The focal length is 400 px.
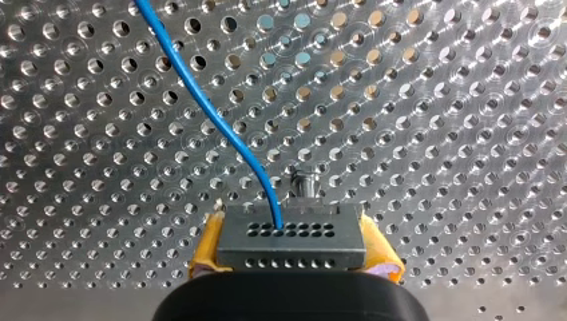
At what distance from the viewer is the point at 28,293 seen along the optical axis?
32.8cm

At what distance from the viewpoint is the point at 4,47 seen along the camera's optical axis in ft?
0.761

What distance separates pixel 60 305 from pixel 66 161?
0.141 meters

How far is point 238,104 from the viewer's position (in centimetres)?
24.5

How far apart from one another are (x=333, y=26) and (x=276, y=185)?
10.8 cm

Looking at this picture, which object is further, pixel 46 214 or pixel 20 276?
pixel 20 276

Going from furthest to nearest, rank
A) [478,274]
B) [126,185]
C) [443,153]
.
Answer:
[478,274] → [126,185] → [443,153]

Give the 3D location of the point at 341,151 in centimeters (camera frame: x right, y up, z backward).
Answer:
(3.6, 1.3, -25.8)

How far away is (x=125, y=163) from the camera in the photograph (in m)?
0.267

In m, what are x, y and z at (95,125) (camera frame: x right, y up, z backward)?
(-0.119, 0.029, -0.254)

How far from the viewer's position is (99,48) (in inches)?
9.10

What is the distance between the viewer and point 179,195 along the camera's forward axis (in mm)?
278

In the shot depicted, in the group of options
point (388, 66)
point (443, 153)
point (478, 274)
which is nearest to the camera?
point (388, 66)

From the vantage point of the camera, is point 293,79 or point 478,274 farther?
point 478,274

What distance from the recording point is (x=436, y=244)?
0.292 metres

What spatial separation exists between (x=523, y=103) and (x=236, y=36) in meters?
0.173

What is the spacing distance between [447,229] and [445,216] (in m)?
0.013

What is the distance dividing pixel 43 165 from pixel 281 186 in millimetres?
159

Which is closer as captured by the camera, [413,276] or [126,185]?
[126,185]

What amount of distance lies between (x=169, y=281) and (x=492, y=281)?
24.9cm

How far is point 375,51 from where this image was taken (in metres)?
0.227

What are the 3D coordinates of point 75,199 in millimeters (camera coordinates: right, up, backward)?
(-146, -20, -282)

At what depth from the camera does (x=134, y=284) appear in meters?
0.320
